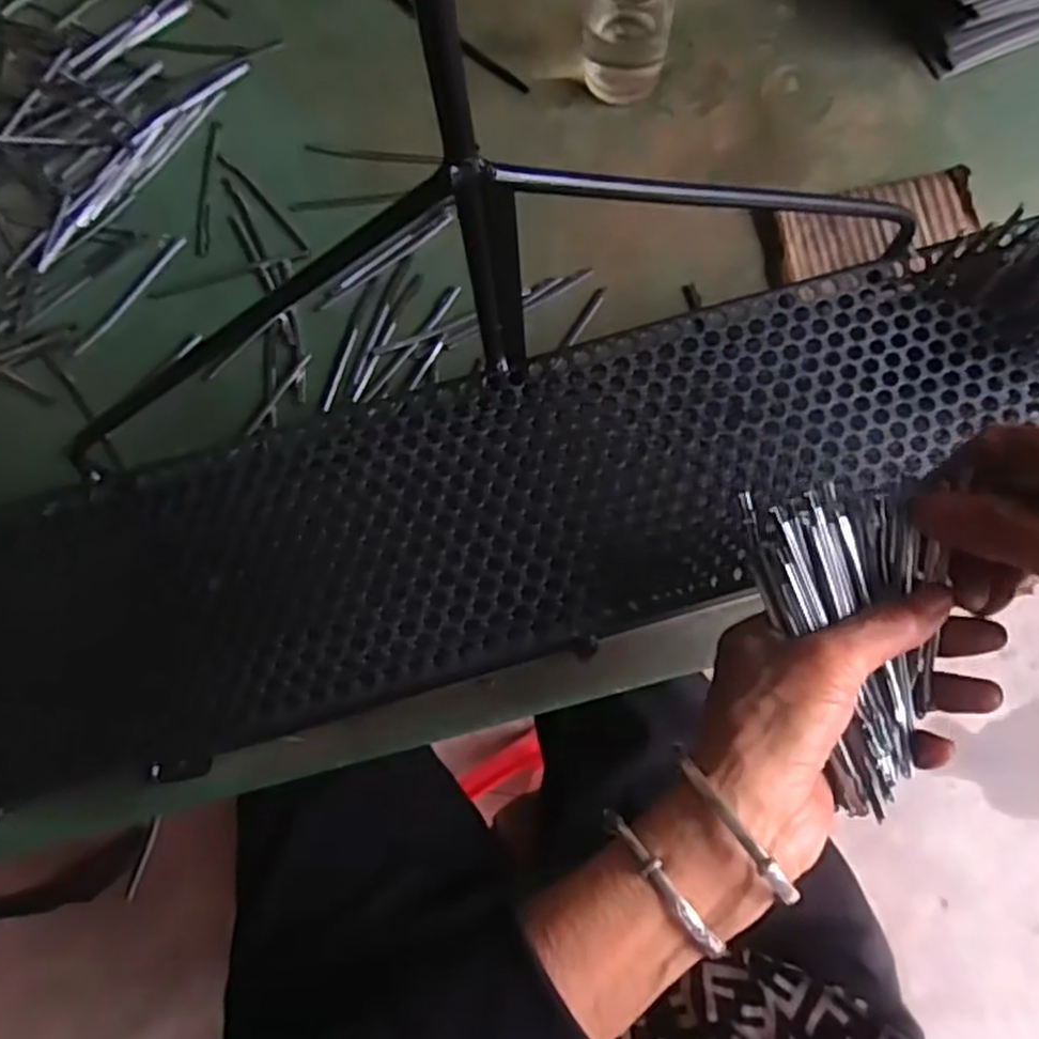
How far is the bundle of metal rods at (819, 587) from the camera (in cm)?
31.1
